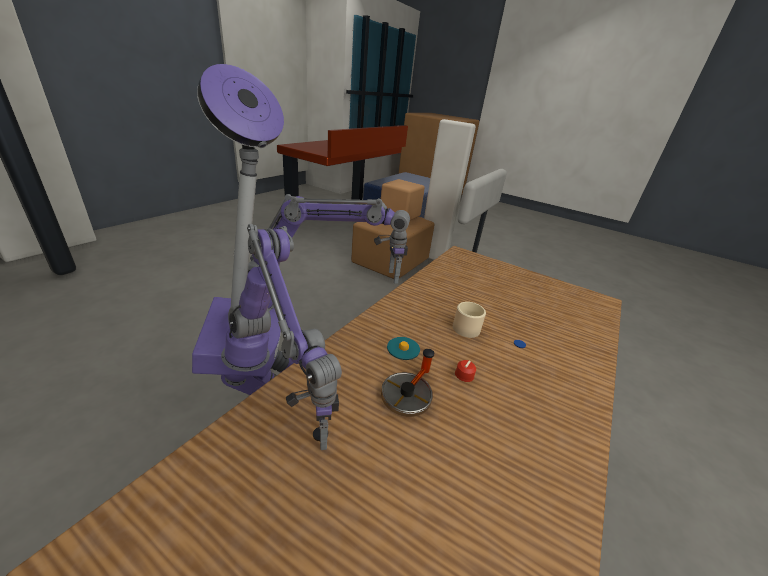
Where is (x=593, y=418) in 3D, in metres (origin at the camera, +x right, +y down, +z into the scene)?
(0.694, 0.433, 1.143)

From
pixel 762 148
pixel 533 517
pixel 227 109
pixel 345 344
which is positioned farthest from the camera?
pixel 762 148

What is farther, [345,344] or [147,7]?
[147,7]

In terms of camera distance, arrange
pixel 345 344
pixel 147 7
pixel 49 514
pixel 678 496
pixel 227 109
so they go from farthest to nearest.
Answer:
pixel 147 7 > pixel 678 496 > pixel 49 514 > pixel 345 344 > pixel 227 109

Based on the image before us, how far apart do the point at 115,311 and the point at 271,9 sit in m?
4.295

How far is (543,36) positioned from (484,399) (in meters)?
5.972

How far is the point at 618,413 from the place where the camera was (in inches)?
88.90

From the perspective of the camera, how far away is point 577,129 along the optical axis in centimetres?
526.3

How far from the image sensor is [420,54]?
6.197 meters

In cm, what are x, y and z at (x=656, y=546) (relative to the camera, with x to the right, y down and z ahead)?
(125.5, 119.0, 158.8)

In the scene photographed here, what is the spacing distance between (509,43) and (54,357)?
661.3cm

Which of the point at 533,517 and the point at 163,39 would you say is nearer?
the point at 533,517

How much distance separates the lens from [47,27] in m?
2.991

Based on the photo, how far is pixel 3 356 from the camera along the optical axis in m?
2.167

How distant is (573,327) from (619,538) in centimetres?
100.5

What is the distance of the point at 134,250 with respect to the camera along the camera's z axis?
11.468 feet

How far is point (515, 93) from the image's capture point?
5525 mm

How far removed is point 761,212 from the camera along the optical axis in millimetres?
4610

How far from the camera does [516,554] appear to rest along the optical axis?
78.2 centimetres

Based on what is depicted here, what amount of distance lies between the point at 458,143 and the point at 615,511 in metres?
2.988

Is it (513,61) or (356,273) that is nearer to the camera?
(356,273)

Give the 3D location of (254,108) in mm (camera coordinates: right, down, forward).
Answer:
(-383, -531, 1020)

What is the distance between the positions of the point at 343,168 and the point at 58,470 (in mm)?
5046
